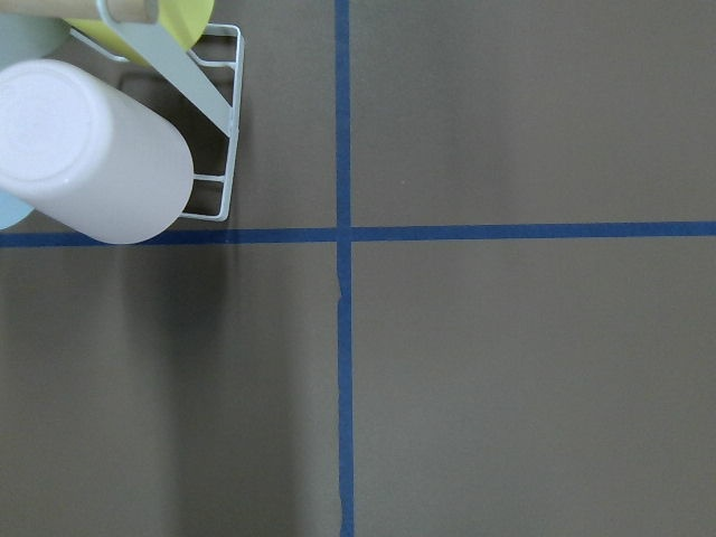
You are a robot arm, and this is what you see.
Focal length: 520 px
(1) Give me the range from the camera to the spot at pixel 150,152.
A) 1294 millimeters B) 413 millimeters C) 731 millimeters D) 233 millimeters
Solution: D) 233 millimeters
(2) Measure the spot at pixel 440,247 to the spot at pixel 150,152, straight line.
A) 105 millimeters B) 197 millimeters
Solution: B) 197 millimeters
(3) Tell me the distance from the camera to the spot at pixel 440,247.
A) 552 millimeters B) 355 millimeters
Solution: B) 355 millimeters
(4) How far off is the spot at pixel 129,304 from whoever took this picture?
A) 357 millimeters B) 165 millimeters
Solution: A) 357 millimeters
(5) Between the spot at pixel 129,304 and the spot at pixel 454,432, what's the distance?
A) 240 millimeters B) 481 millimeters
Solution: A) 240 millimeters
